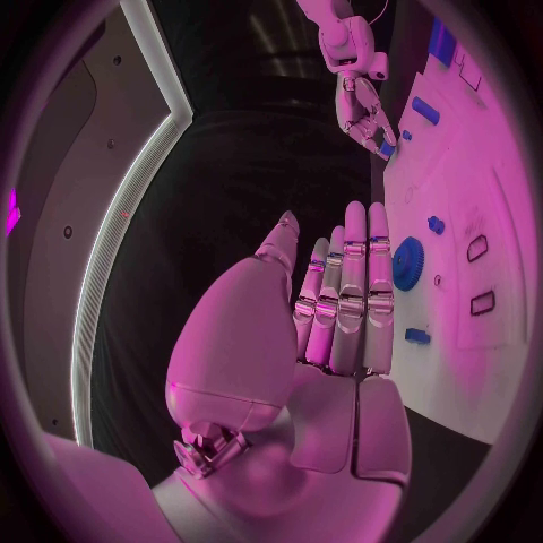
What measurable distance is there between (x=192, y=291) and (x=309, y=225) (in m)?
0.576

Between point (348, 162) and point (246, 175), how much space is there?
1.811 ft

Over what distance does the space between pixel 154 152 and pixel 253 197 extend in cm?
86.9

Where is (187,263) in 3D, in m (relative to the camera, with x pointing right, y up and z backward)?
(-0.426, 0.035, -0.679)

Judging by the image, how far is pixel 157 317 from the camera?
0.648 m

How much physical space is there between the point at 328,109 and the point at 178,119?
3.671 ft

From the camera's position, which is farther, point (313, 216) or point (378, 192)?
point (313, 216)

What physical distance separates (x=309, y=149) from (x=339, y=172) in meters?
0.195

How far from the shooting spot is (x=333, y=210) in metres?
0.648

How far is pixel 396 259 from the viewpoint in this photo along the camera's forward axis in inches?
7.03

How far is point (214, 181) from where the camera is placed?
748mm

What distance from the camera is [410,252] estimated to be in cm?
15.4

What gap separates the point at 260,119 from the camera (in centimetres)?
80.8

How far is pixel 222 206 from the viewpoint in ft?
2.329

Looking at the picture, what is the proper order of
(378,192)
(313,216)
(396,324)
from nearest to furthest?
(396,324)
(378,192)
(313,216)

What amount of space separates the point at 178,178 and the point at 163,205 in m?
0.167

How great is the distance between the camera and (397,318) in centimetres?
17.7

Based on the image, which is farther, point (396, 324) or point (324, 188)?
point (324, 188)

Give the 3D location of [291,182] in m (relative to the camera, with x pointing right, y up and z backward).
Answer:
(0.079, 0.345, -0.695)

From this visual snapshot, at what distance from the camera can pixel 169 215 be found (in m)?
0.746

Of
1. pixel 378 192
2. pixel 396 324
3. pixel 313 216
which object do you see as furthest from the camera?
pixel 313 216

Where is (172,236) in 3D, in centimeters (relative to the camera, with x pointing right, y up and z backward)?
(-55.3, 15.2, -71.6)
